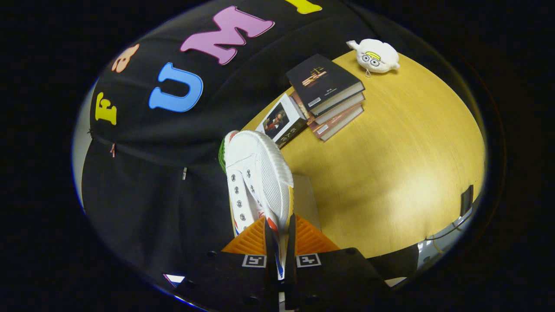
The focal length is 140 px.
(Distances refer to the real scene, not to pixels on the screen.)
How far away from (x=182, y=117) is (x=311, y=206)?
2.842 feet

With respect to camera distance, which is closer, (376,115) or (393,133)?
(393,133)

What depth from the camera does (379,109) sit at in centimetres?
31.5

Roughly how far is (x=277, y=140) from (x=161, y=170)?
0.986m

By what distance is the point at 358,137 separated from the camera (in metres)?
0.356

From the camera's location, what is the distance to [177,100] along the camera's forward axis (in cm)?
55.7

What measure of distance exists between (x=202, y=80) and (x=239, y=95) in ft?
0.784

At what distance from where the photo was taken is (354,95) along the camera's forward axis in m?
0.290

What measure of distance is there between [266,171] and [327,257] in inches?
3.96

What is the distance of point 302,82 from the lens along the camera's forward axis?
382 mm

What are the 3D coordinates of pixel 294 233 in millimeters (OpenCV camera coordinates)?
(10, 66, 101)

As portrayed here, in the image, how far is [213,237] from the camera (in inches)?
33.31

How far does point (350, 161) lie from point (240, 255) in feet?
1.223

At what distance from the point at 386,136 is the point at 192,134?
102.4 centimetres

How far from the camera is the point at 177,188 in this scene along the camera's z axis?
0.859m

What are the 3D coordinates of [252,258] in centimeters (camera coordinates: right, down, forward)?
(-1.7, 6.5, 6.4)

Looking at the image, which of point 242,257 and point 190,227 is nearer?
point 242,257

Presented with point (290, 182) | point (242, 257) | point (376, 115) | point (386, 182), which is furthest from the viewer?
point (376, 115)

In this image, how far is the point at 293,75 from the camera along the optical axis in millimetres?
427

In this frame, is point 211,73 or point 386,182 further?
point 211,73

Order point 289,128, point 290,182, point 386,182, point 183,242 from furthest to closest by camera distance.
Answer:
point 183,242, point 289,128, point 386,182, point 290,182

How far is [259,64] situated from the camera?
0.523 m

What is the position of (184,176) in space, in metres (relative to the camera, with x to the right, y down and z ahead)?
(-0.775, 0.136, 0.938)
